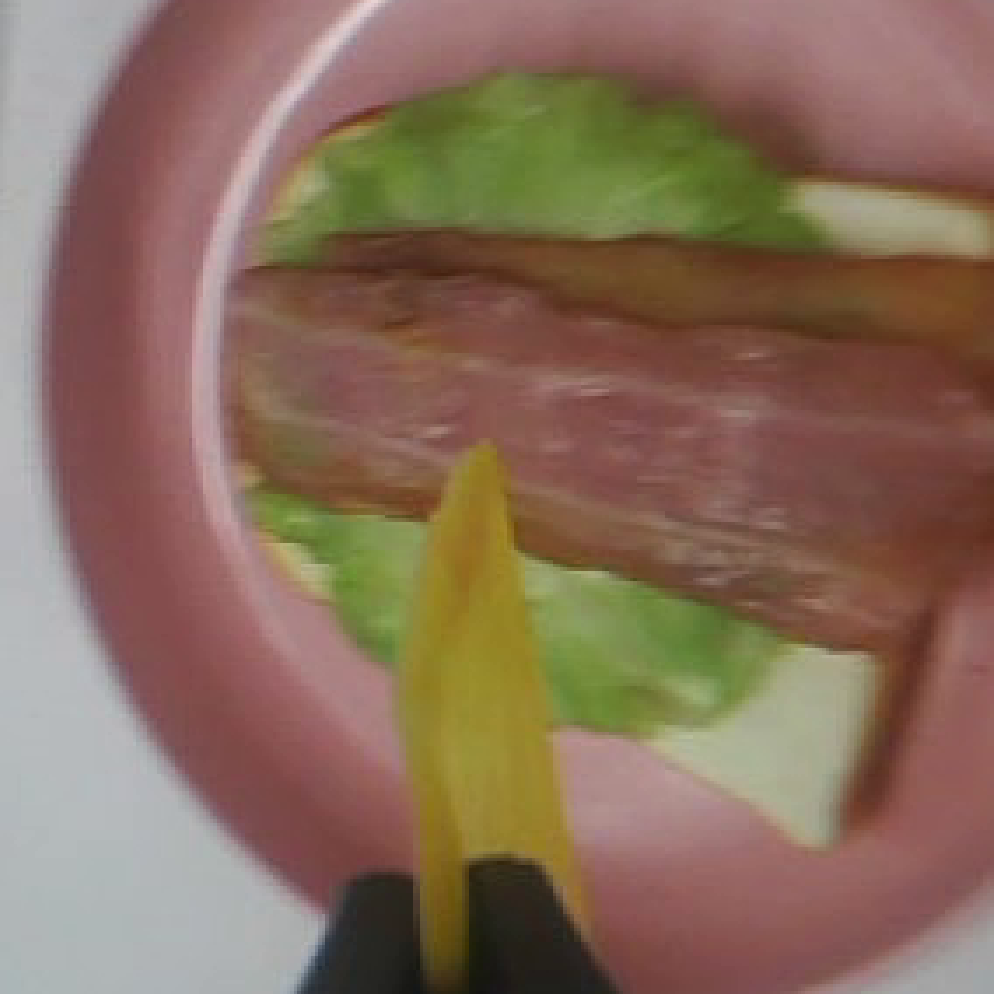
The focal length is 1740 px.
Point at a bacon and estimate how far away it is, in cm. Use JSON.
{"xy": [813, 484], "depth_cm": 26.8}
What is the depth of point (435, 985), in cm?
10.2
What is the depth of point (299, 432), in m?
0.31
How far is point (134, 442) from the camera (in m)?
0.35
